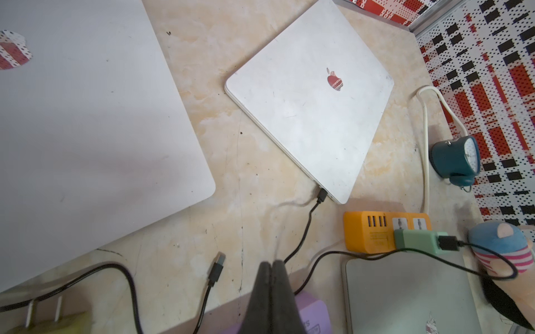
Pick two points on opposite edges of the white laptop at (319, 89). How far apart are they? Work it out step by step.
Real span ≈ 21.0 cm
Endpoints: (273, 40), (370, 143)
Apparent span = √((370 − 273)² + (143 − 40)²) = 141 px
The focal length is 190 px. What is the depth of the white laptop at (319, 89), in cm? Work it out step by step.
Depth = focal length × real span / apparent span = 190 × 21.0 / 141 = 28.3 cm
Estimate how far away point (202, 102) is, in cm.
21.0
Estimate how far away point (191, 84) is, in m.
0.209
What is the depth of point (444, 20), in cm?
53.2
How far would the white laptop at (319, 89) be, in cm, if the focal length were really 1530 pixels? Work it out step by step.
Depth = focal length × real span / apparent span = 1530 × 21.0 / 141 = 227.9 cm
